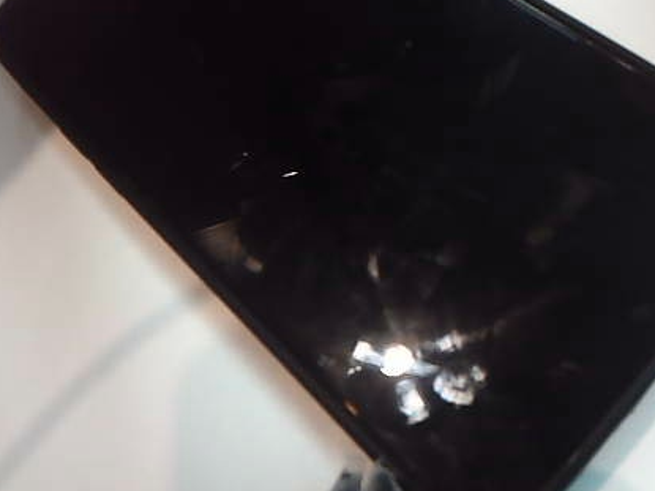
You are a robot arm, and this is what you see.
wrist-cam vertical offset from the tool axis to the phone at (389, 187) - 1.5 cm up.
fingertip plane to the phone at (389, 187) - 5.1 cm.
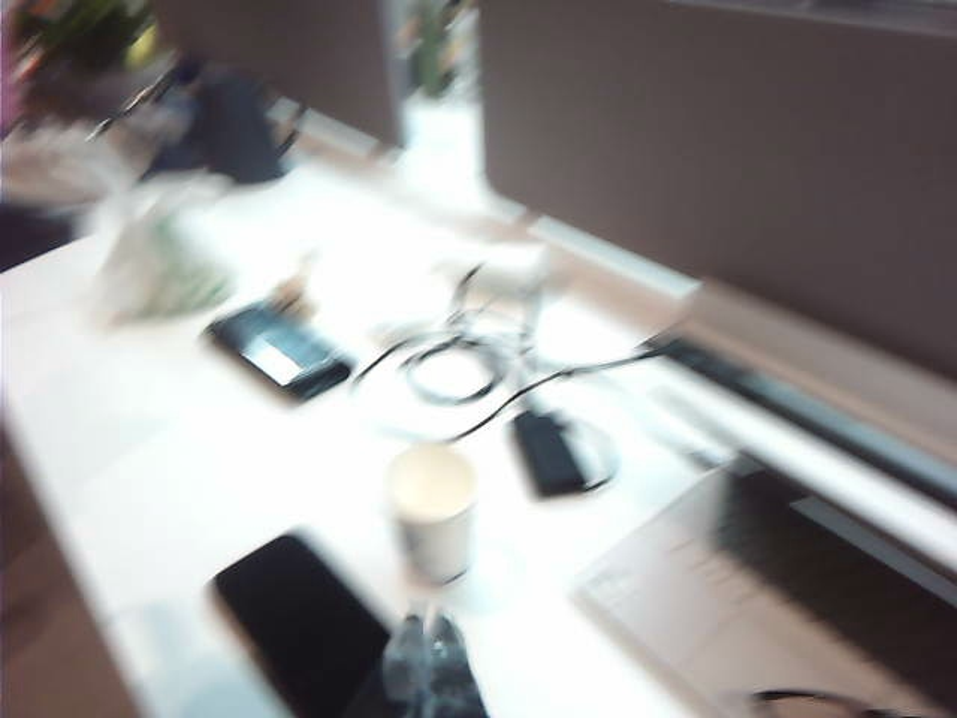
fingertip plane to the phone at (299, 614) - 25.0 cm.
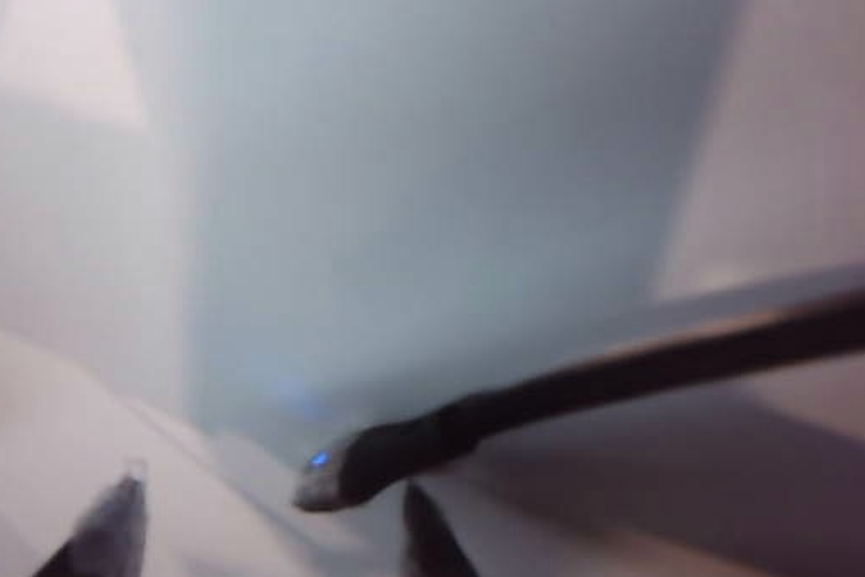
fingertip plane to the charger plug at (356, 462) - 0.9 cm.
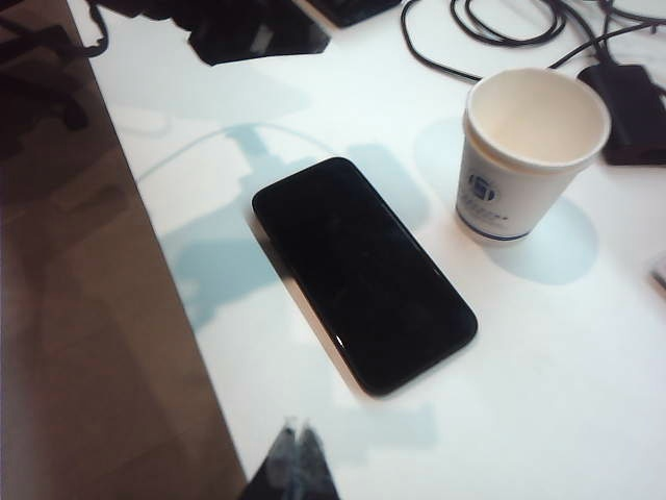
fingertip plane to the phone at (362, 271) - 18.7 cm.
